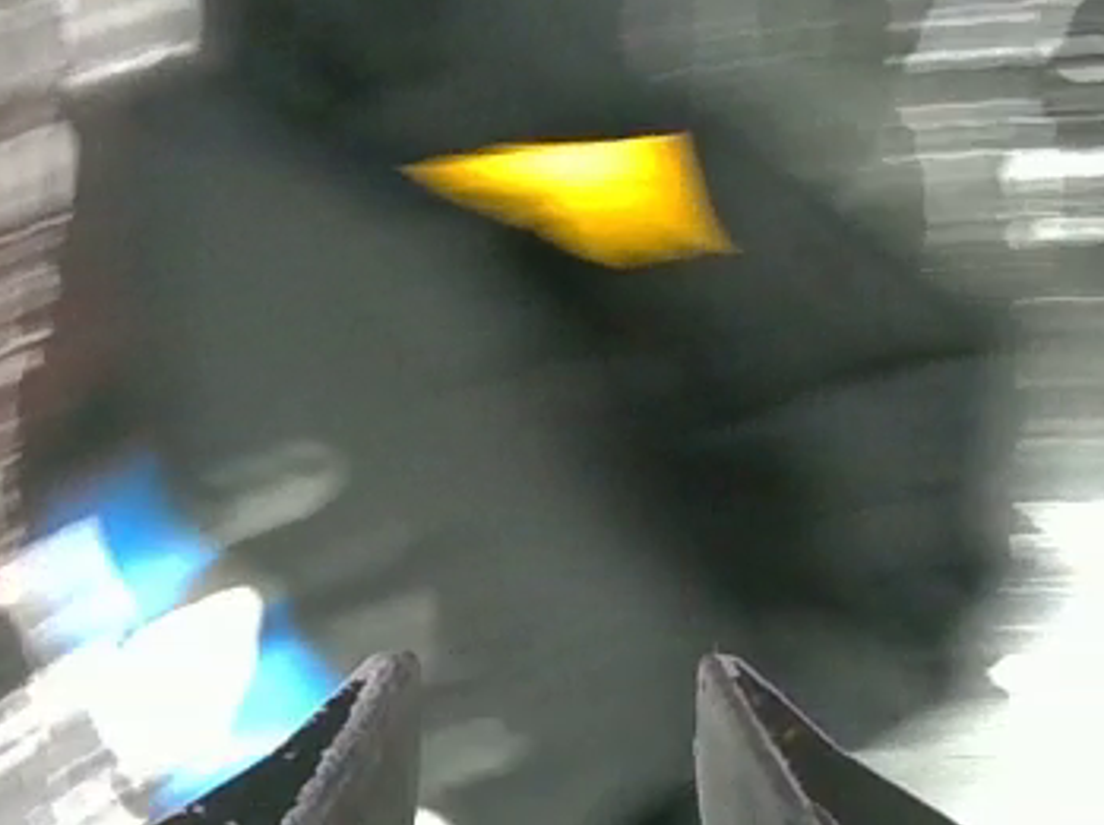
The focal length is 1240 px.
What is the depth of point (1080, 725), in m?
0.264
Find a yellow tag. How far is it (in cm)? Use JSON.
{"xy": [621, 203], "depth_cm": 27.1}
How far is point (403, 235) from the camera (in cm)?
27.5
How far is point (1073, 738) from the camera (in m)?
0.265
